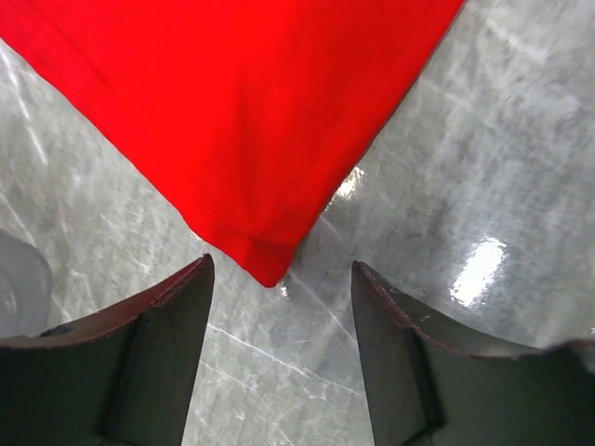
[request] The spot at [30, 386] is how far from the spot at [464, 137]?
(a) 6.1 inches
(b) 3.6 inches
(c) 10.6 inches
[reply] a
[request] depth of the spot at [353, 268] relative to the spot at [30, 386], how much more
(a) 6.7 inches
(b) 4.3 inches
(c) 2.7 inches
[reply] b
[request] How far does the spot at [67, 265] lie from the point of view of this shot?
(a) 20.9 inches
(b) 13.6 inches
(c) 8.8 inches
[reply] c
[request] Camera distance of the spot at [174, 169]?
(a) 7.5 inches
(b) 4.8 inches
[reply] a
